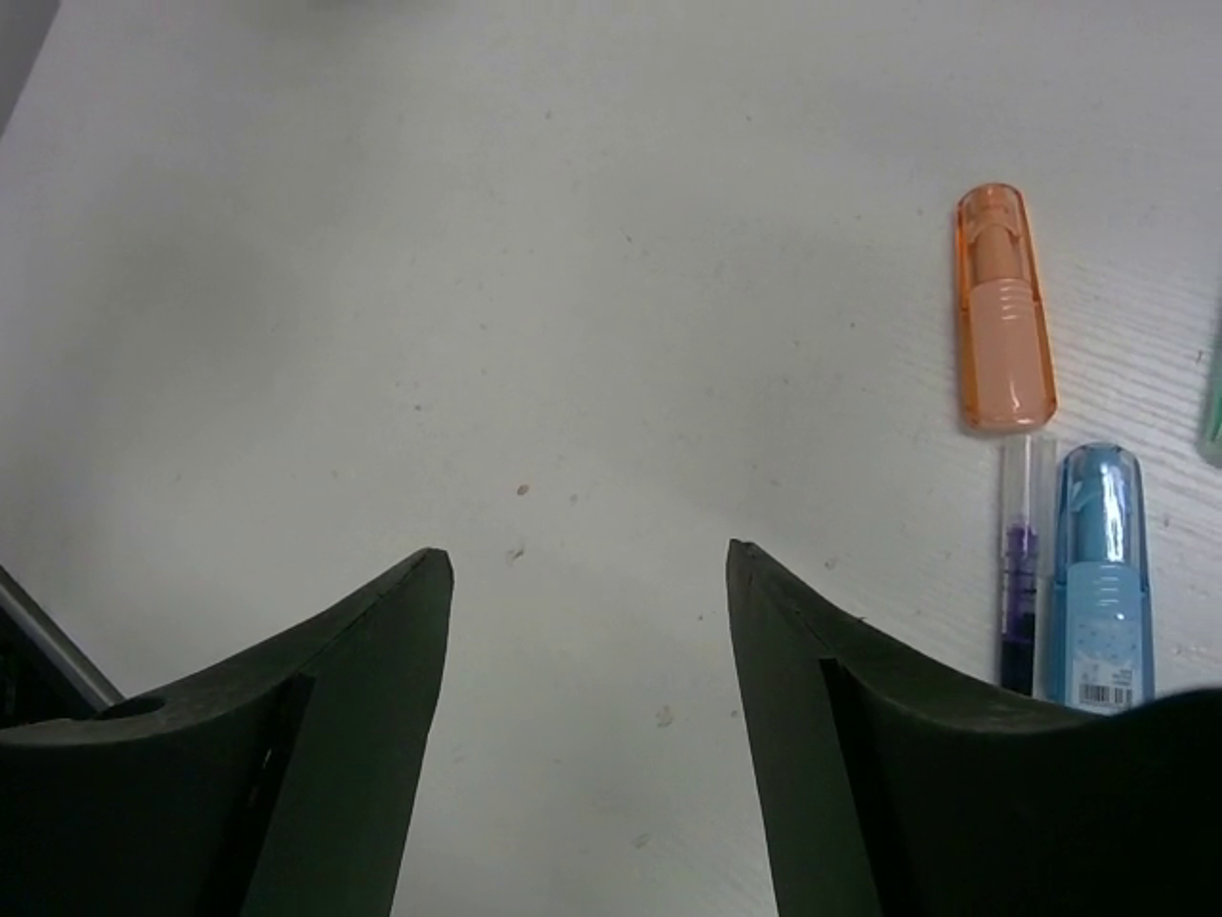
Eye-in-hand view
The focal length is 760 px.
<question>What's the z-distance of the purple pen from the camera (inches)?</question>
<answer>9.3</answer>
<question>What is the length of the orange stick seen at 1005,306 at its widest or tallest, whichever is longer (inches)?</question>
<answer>3.4</answer>
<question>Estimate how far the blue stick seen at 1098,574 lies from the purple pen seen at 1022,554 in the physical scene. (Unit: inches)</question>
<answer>0.9</answer>
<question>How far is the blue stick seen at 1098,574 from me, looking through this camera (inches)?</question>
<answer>8.7</answer>
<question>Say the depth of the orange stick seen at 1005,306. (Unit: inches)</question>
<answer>9.5</answer>
